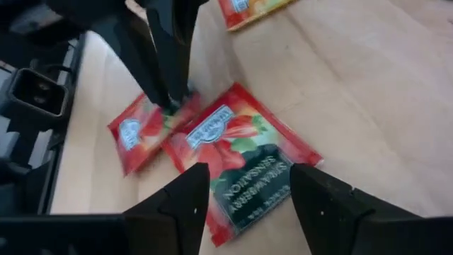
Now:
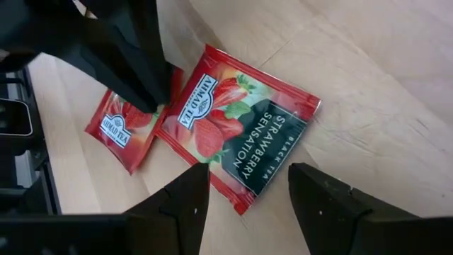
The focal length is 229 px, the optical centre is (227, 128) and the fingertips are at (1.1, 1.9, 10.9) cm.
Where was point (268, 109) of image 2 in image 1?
[273, 153]
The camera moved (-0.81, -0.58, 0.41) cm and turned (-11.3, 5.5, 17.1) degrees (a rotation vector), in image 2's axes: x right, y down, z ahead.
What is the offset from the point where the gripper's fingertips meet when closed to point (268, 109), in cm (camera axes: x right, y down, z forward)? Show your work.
In image 1: (273, 153)
Lens distortion: small
Corrected for the turn = (273, 153) rotated by (11.3, -5.5, -17.1) degrees = (249, 97)
Shift in x = 249 - 268 = -19 px
Pixels from centre = 249 - 227 = 22 px
Depth = (focal length * move right - pixels from centre * move ahead) / shift = (229 * (-0.81) - 22 * 0.41) / (-19) = (-185.49 - 9.02) / (-19) = -194.51 / (-19) = 10.2 cm
Right of the camera = (x - centre x) * depth / focal length = (268 - 227) * 10.2 / 229 = 1.8 cm
Down from the camera = (y - centre y) * depth / focal length = (109 - 128) * 10.2 / 229 = -0.8 cm
Offset = (right, down, depth) - fingertips = (1.8, -0.8, 10.2) - (1.1, 1.9, 10.9) = (0.7, -2.7, -0.7) cm
Between the fingers? no
